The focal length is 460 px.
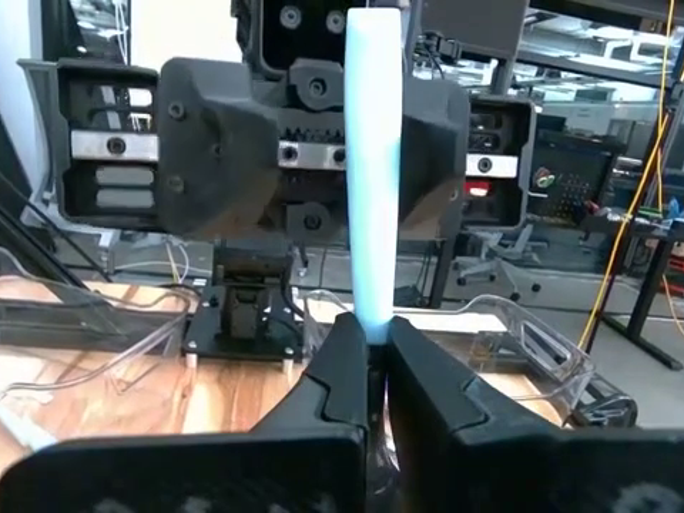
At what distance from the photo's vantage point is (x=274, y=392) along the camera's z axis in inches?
18.91

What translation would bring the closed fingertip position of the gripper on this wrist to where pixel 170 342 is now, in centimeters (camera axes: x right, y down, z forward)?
(-15.7, 5.5, 28.4)

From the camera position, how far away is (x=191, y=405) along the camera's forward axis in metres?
0.441

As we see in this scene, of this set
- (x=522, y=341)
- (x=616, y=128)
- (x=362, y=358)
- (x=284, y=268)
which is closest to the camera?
(x=362, y=358)

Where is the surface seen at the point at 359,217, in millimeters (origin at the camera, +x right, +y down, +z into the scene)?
(4, -8, 95)

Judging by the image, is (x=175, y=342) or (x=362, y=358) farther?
(x=175, y=342)

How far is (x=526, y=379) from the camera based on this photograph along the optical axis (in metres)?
0.569

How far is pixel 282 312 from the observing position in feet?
1.901

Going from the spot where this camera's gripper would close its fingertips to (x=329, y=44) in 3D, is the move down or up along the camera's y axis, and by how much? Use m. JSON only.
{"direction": "up", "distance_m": 0.109}

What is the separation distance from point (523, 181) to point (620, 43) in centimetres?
419.4

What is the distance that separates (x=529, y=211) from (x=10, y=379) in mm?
2115

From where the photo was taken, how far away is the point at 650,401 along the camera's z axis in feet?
7.570

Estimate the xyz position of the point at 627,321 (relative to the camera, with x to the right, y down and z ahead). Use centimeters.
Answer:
(199.4, 45.2, 320.5)

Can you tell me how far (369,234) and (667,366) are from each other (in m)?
3.309

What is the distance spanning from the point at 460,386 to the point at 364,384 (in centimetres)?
1.5

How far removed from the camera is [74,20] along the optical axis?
298.4 centimetres

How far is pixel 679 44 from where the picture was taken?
3.285 metres

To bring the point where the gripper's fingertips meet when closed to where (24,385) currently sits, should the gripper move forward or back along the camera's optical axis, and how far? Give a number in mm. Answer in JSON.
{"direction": "forward", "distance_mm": 284}

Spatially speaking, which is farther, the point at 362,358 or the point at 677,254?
the point at 677,254

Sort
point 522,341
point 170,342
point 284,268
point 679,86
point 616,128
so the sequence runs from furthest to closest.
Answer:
point 616,128 > point 679,86 > point 522,341 > point 284,268 > point 170,342

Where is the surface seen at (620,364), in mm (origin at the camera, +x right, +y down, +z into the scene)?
(1613, 623, 2659)

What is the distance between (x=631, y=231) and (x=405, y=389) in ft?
9.269

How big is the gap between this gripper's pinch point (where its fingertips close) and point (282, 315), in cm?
48.0

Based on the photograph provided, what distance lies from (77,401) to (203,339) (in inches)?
5.43

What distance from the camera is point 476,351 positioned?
603 millimetres

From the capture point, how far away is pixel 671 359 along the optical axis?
2743mm
